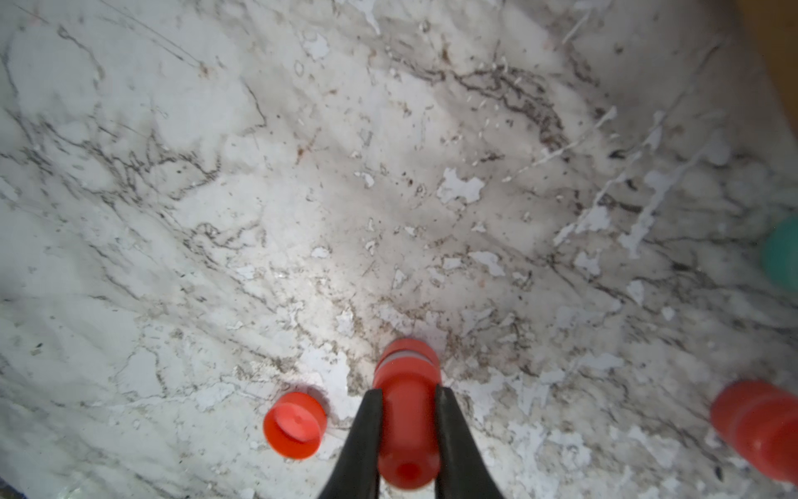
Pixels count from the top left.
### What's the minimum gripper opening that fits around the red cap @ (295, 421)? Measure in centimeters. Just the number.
2.6

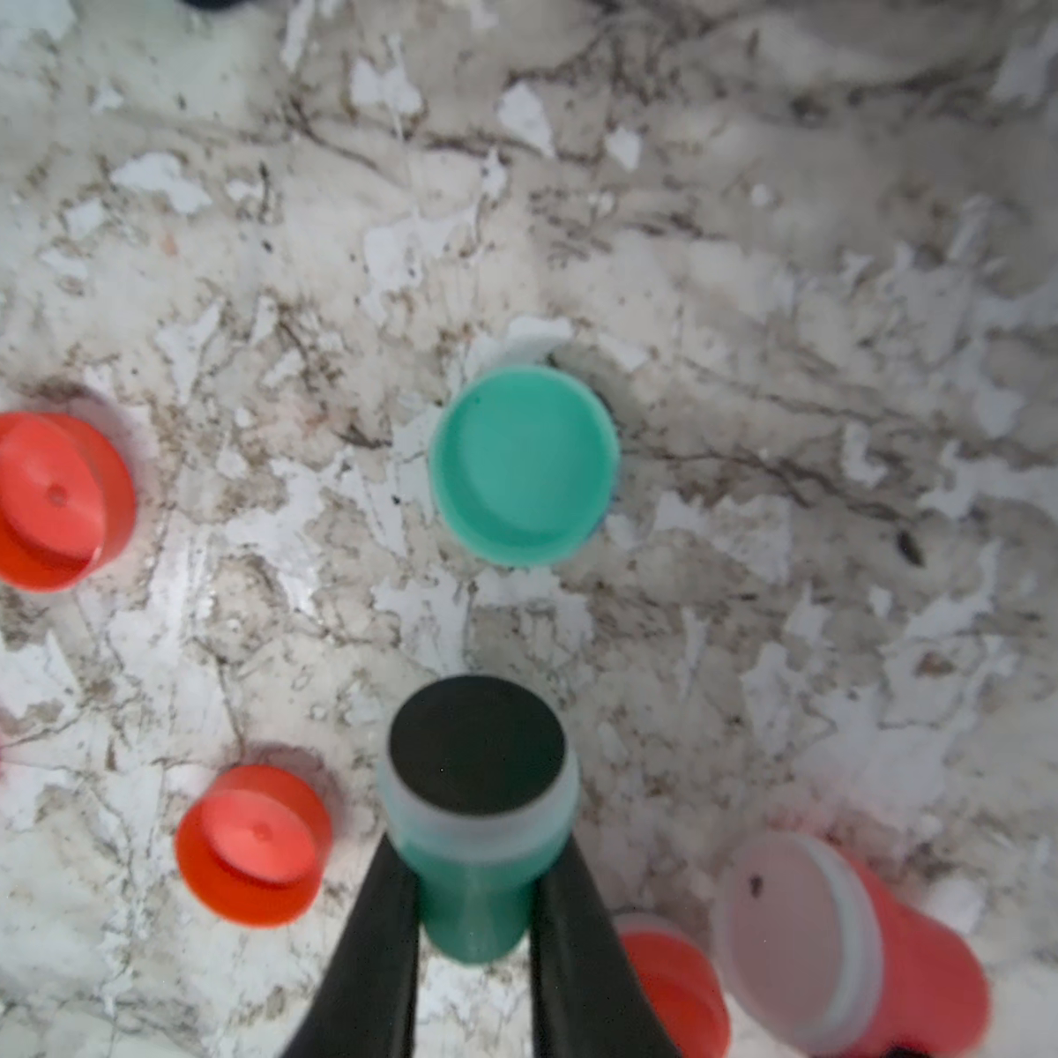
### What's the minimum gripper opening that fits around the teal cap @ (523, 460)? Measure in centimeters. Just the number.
2.7

